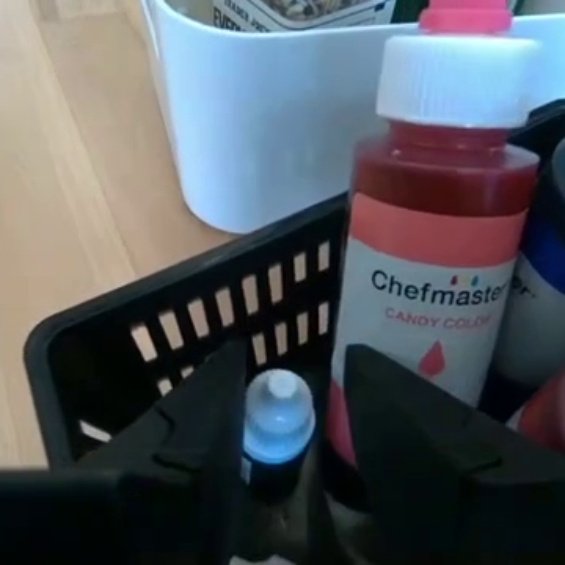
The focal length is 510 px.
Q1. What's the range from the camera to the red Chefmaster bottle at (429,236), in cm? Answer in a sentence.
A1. The red Chefmaster bottle at (429,236) appears at a camera distance of 9.4 centimetres.

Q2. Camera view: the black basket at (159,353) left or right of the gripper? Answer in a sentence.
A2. Compared with the jaws, the black basket at (159,353) is off to the left.

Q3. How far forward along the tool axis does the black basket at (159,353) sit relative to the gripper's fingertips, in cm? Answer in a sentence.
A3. Counting only the direction the gripper points, the black basket at (159,353) is ahead of the jaw tips by 1.0 centimetres.

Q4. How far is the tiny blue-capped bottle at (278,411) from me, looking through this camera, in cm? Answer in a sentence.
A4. By my estimate, the tiny blue-capped bottle at (278,411) is 10.6 centimetres from the camera.

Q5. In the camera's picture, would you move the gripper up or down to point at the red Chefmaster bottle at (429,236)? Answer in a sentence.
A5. In image space, the end effector points at the red Chefmaster bottle at (429,236) after moving up.

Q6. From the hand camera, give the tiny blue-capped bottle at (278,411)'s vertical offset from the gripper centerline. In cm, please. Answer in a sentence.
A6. On the wrist cam picture, the tiny blue-capped bottle at (278,411) is away from where the fingers aim, vertically, by 0.8 centimetres down.

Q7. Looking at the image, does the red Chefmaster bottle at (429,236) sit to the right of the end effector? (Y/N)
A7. Y

